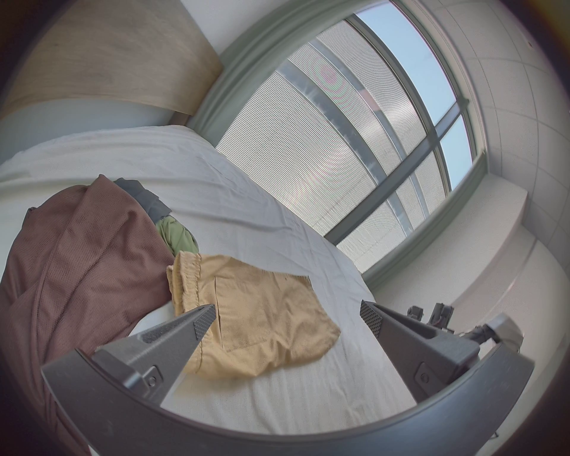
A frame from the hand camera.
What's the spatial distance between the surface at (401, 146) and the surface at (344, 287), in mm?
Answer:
1447 millimetres
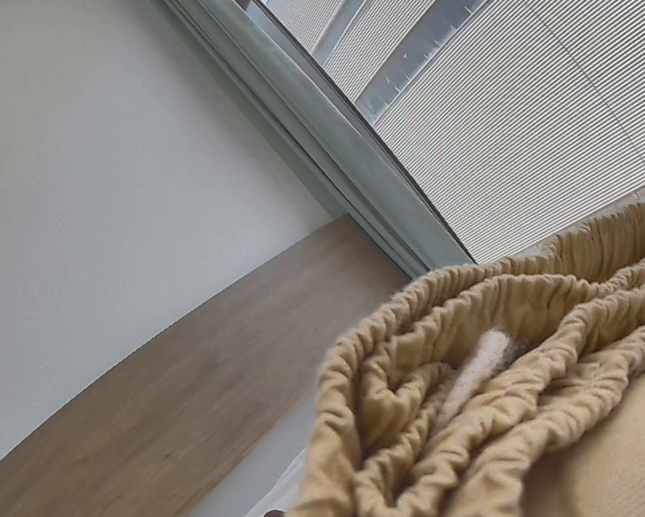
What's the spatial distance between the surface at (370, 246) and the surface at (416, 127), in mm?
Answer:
469 millimetres
